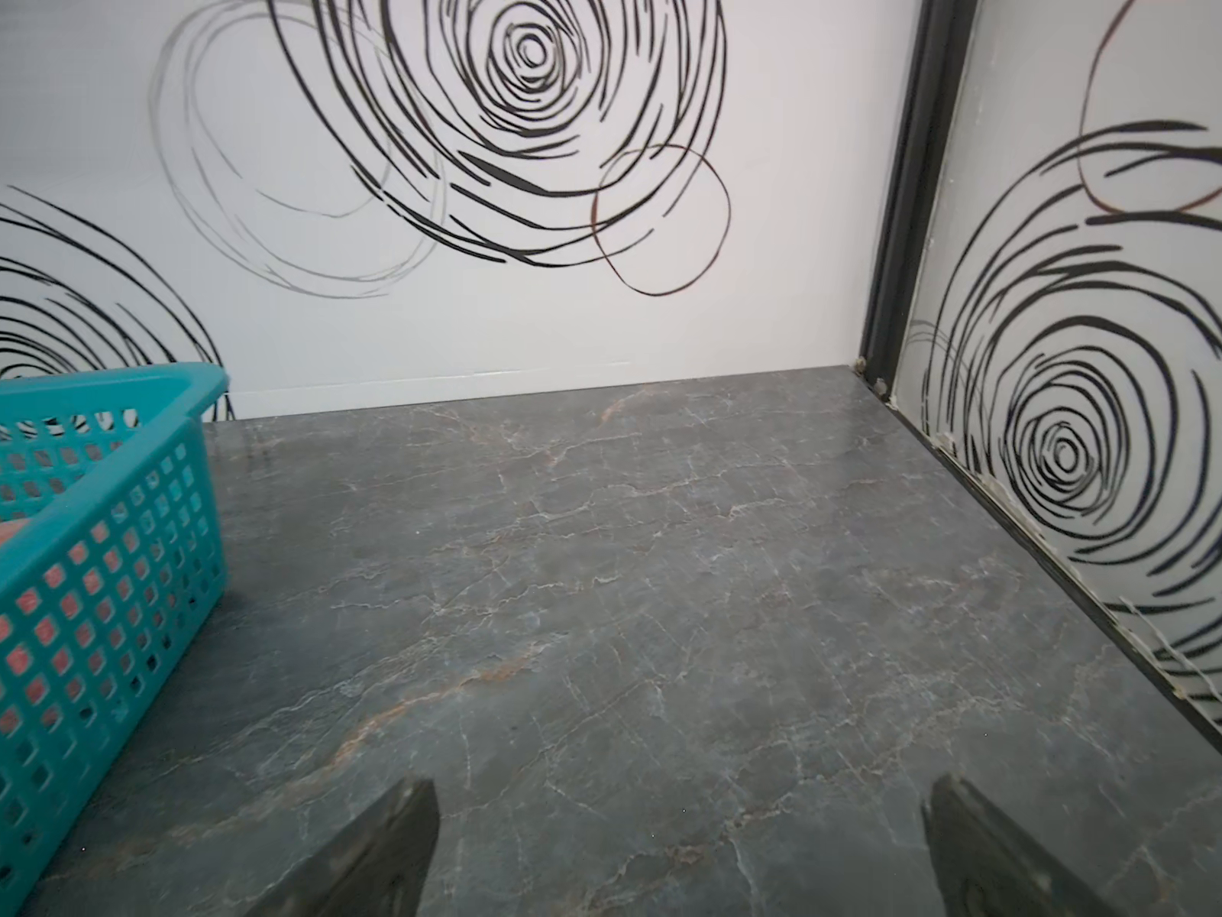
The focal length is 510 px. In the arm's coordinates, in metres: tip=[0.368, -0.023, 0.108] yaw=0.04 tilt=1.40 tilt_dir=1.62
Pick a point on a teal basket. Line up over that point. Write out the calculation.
Teal basket: at (88, 600)
Going straight down, the gripper lands: below the image
Error right in the image ≈ -0.214 m
Error up in the image ≈ 0.069 m
Image right, in the arm's axes = (cos(yaw), sin(yaw)) = (cos(0.04), sin(0.04)) = (0.999, 0.040)
Image up, in the arm's axes = (-sin(yaw), cos(yaw)) = (-0.040, 0.999)
Move = error right × image right + error up × image up = -0.214 × (0.999, 0.040) + 0.069 × (-0.040, 0.999) = (-0.217, 0.060) m
Goal = tip + move = (0.368, -0.023) + (-0.217, 0.060) = (0.151, 0.037) m
Distance to move = √((-0.217)² + 0.060²) = 0.225 m
Lined up to begin with (within 0.02 m)? 0.225 ≥ 0.02, so no
